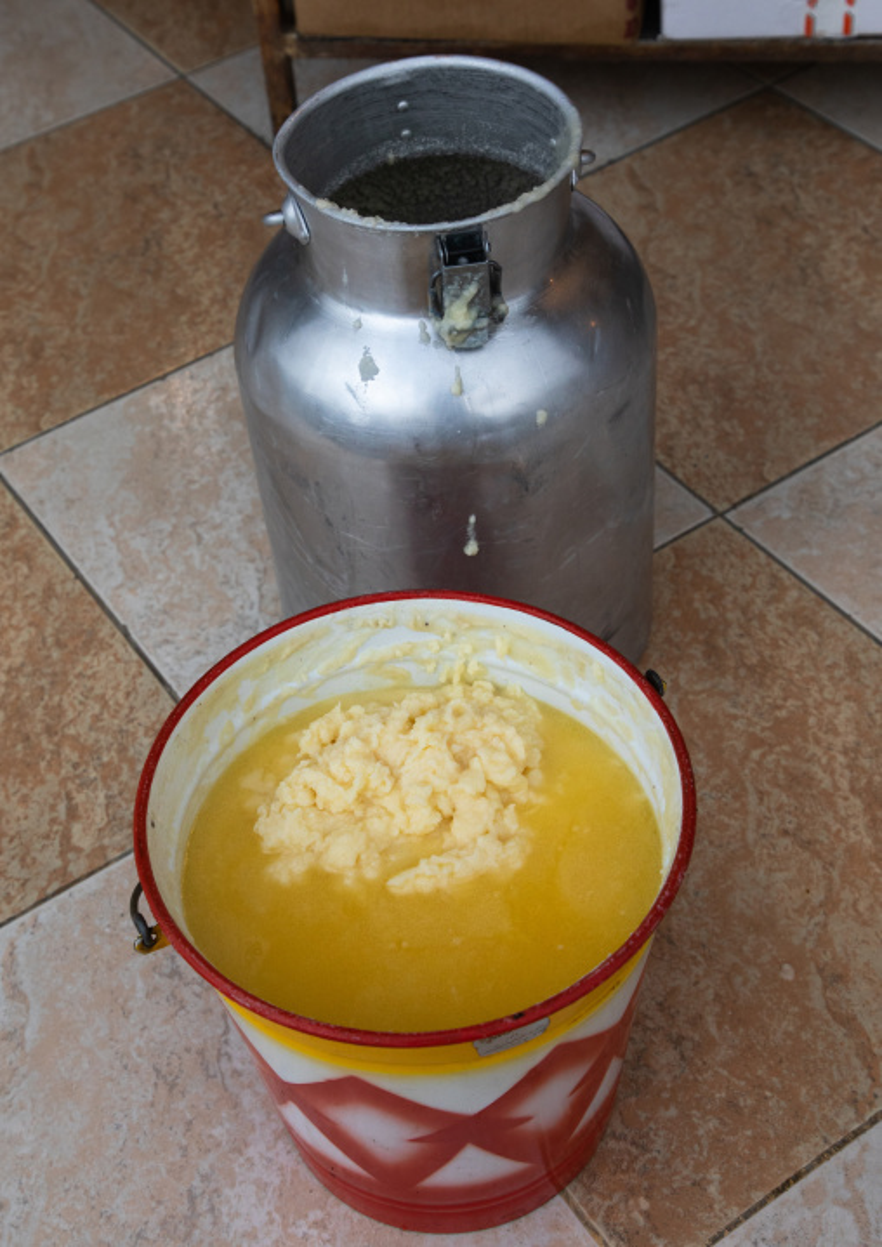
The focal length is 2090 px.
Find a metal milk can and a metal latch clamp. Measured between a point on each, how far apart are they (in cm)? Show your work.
Metal milk can: at (450, 353), depth ≈ 148.0 cm
Metal latch clamp: at (466, 290), depth ≈ 144.1 cm
Gap in the image plane ≈ 4.0 cm
Depth gap = 148.0 - 144.1 = 3.9 cm
Total distance = √(gap in the image plane² + depth gap²) = √(4.0² + 3.9²) = 5.6 cm
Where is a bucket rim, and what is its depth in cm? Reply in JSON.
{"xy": [431, 1034], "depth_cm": 118.1}
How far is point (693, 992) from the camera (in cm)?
157.4
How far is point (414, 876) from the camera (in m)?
1.343
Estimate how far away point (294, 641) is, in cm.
140.8
